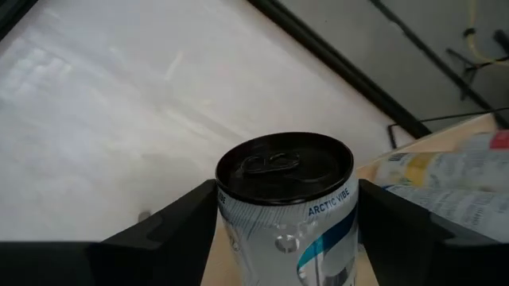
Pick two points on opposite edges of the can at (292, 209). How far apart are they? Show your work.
True size ≈ 4.7 cm
Endpoints: (219, 209), (356, 209)
Size in the image = 356 - 219 = 137 px
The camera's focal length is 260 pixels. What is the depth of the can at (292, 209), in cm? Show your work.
Depth = focal length · true size / size in the image = 260 · 4.7 / 137 = 8.9 cm
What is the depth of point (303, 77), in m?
0.39
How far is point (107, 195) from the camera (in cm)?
28.6
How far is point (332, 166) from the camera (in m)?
0.10
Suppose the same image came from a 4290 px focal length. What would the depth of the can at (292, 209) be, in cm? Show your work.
Depth = focal length · true size / size in the image = 4290 · 4.7 / 137 = 147.2 cm
